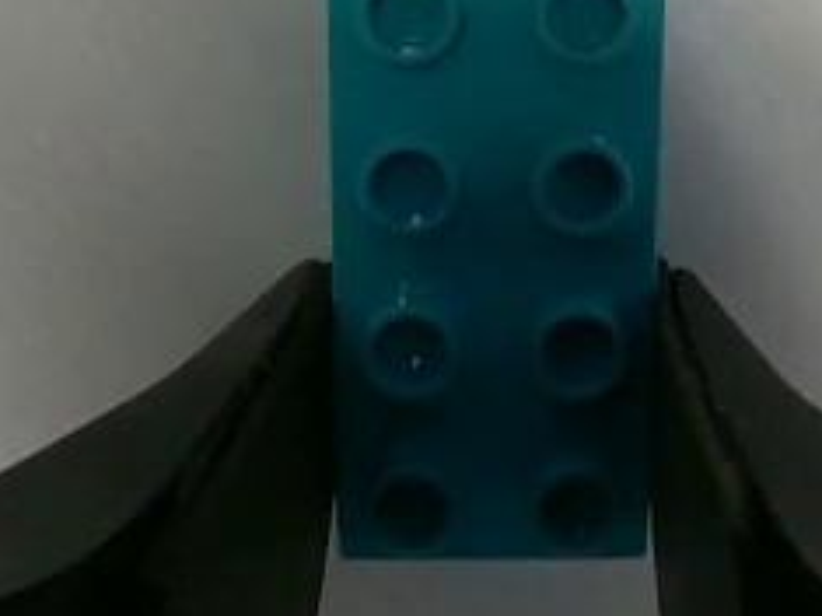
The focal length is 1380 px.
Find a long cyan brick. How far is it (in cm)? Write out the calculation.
Position in the image: (494, 127)
Endpoints: (334, 241), (655, 241)
Size in pixels = 655 − 334 = 321 px
Physical size ≈ 3.1 cm
Depth = focal length × physical size ÷ size in pixels = 1380 × 3.1 ÷ 321 = 13.3 cm
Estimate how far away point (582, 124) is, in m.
0.13
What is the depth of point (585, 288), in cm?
13.1
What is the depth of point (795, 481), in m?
0.09
